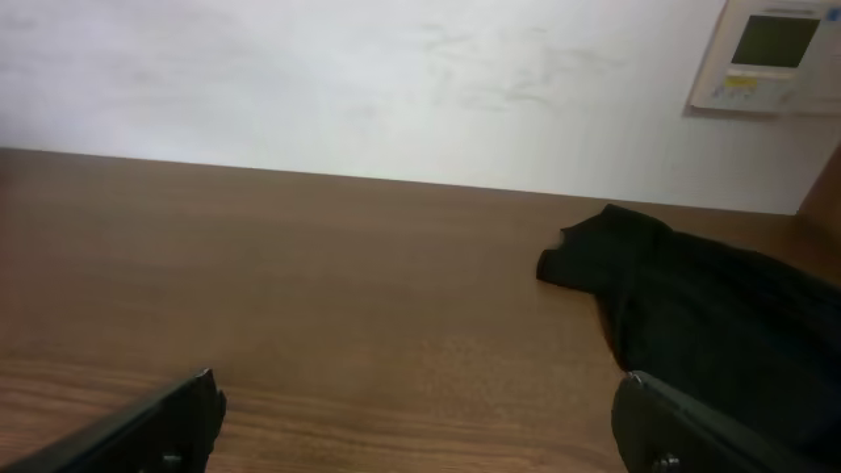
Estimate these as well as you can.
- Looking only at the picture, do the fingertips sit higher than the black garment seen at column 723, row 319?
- no
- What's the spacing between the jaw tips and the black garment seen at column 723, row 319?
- 382 millimeters
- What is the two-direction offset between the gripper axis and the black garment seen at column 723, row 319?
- right: 264 millimeters, then down: 148 millimeters
